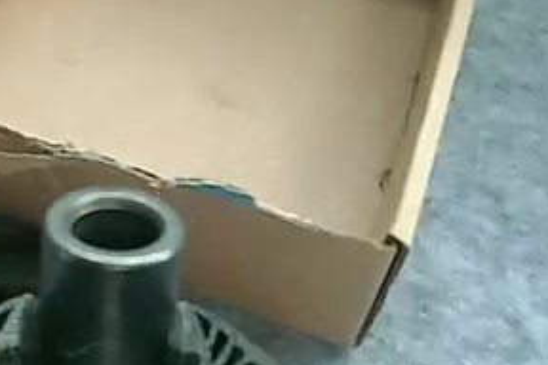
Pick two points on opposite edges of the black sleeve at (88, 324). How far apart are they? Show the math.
True size ≈ 1.9 cm
Edges: (31, 319), (171, 332)
Apparent size = √((171 − 31)² + (332 − 319)²) = 141 px
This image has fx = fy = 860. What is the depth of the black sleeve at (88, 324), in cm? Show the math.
Distance = focal length × true size / apparent size = 860 × 1.9 / 141 = 11.6 cm
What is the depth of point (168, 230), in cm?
11.1
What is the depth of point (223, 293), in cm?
22.3
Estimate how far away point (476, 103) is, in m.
0.273
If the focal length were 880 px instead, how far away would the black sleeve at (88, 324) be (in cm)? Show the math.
Distance = focal length × true size / apparent size = 880 × 1.9 / 141 = 11.9 cm
